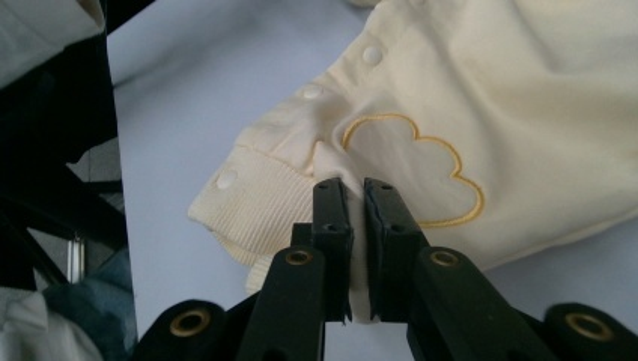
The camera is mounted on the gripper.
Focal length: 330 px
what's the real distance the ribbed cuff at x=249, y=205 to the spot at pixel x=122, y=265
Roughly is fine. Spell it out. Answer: eleven inches
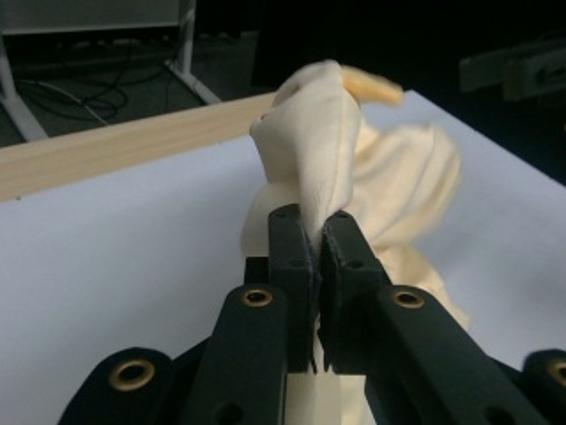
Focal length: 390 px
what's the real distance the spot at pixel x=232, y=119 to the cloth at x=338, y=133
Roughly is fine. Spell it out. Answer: sixteen inches
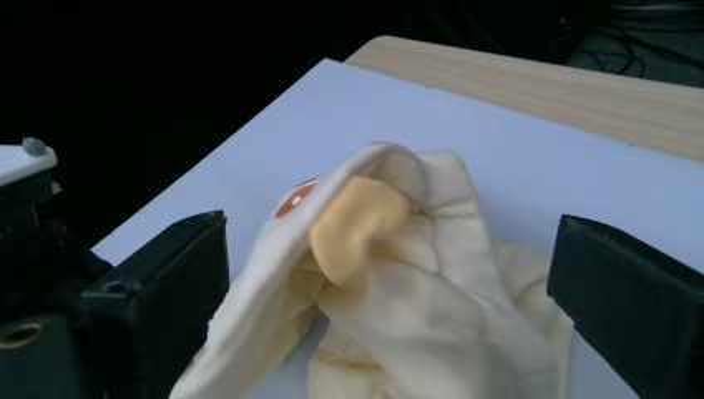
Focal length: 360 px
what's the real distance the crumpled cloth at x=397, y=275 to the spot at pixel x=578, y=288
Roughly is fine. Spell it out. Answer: four inches
